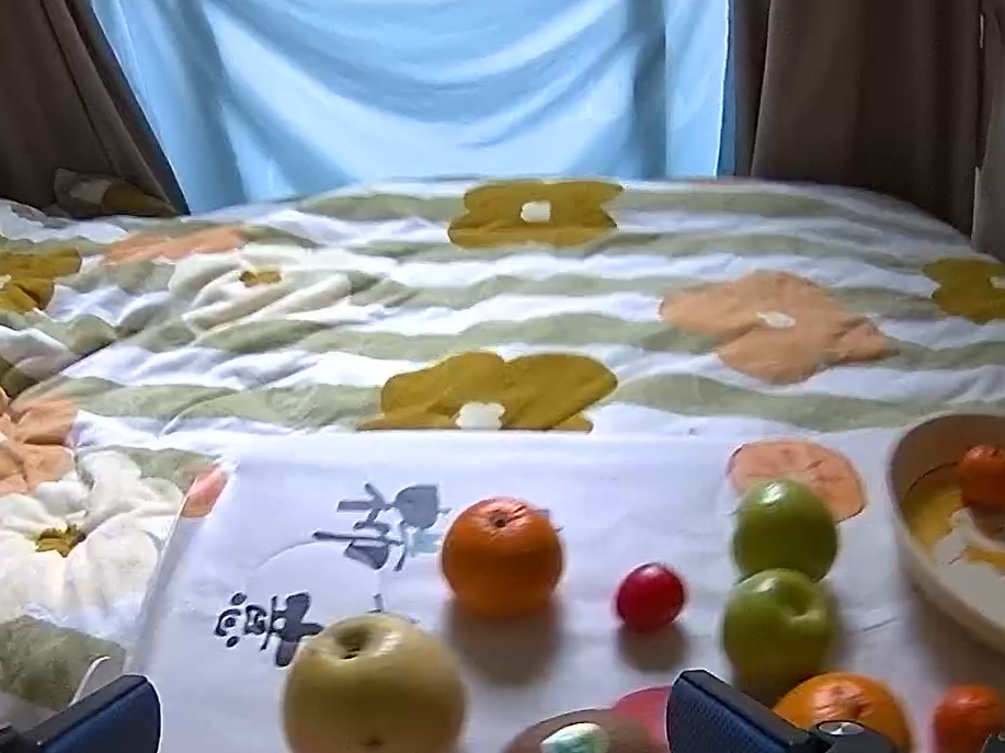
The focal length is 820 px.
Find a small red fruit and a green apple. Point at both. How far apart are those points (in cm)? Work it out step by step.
Small red fruit: pixel (648, 600), depth ≈ 35.8 cm
Green apple: pixel (783, 521), depth ≈ 35.2 cm
Gap across the image ≈ 7.4 cm
Depth gap = 35.8 − 35.2 = 0.6 cm
Straight-line distance = √(gap across the image² + depth gap²) = √(7.4² + 0.6²) = 7.4 cm
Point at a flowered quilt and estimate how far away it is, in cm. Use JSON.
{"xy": [33, 377], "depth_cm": 103.8}
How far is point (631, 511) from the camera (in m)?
0.434
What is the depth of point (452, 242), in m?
1.217
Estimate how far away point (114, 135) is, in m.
1.558
